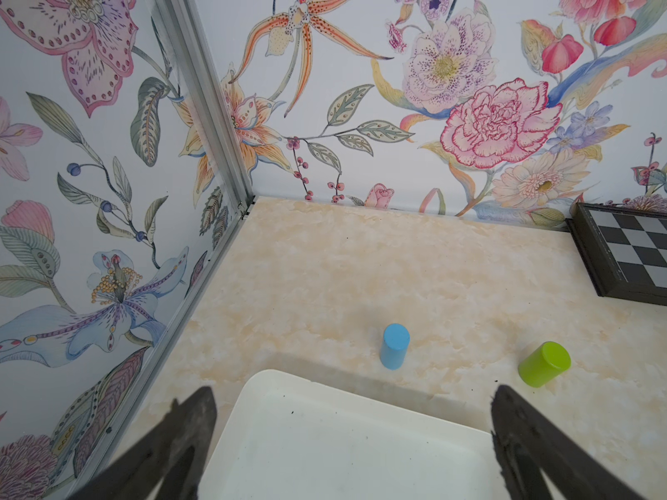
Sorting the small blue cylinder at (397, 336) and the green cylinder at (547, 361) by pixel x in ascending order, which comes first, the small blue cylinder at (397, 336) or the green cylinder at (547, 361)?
the small blue cylinder

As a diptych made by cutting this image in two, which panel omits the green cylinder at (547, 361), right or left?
left

